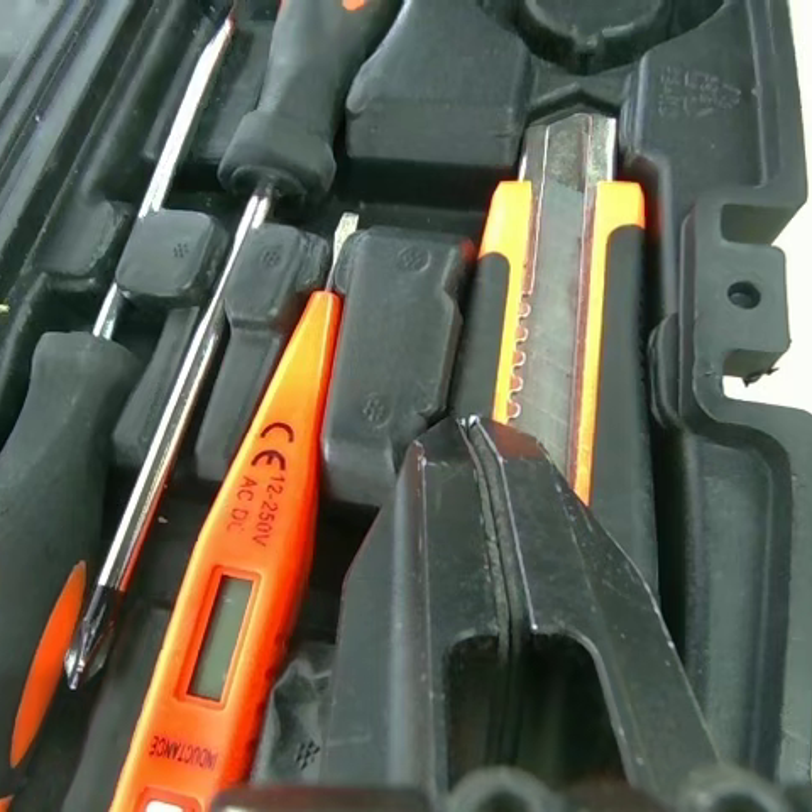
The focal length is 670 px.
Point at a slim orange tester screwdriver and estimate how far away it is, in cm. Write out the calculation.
Location: (239, 557)
Endpoints: (195, 543), (308, 578)
Apparent size = sqrt((308 - 195)^2 + (578 - 543)^2) = 118 px
Real size: about 1.8 cm
Distance = focal length * real size / apparent size = 670 * 1.8 / 118 = 10.2 cm
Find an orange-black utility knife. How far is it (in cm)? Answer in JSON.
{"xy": [560, 322], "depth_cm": 11.1}
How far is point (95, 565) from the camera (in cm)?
11.3
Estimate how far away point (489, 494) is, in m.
0.076
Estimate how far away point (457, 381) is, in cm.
11.0
